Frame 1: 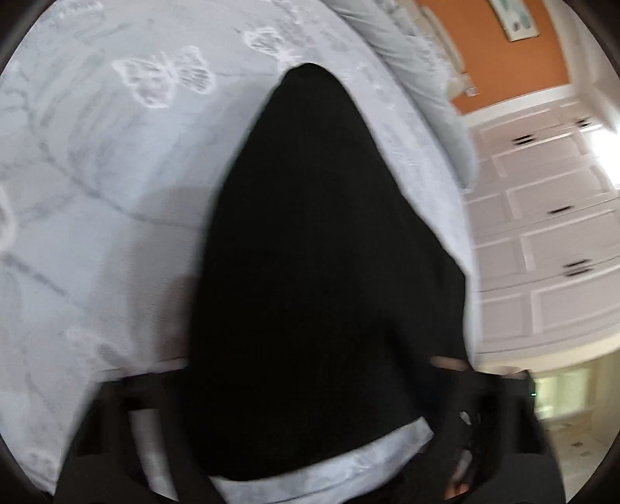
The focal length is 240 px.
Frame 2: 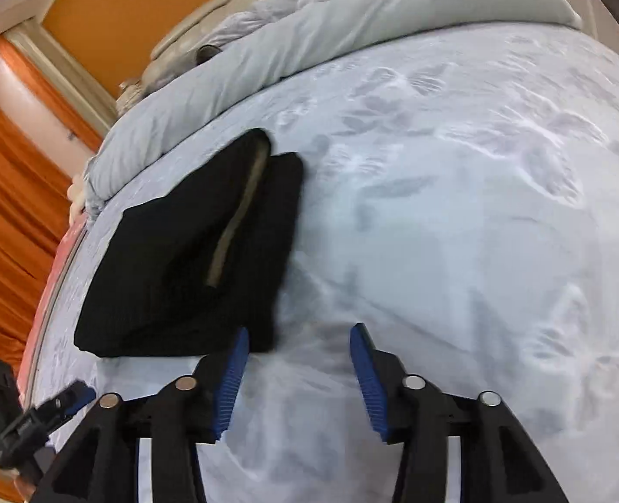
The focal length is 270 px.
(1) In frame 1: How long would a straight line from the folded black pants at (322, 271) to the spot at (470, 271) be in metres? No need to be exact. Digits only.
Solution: 0.78
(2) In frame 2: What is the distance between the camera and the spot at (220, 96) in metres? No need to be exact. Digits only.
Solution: 0.56
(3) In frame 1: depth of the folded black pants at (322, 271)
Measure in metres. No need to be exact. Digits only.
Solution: 0.12
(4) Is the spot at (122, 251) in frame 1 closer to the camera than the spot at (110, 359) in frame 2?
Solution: yep
